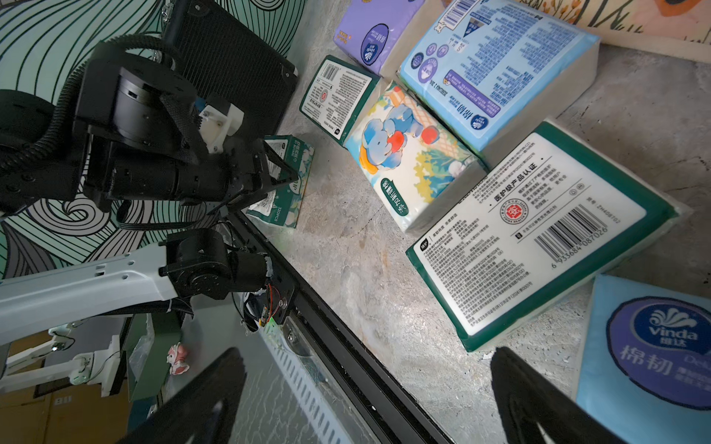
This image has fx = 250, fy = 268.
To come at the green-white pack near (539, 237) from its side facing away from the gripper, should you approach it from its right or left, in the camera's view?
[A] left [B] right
B
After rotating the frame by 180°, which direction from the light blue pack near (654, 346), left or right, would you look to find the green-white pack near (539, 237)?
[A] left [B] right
B
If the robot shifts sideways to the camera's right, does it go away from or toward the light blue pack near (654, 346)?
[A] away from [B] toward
B
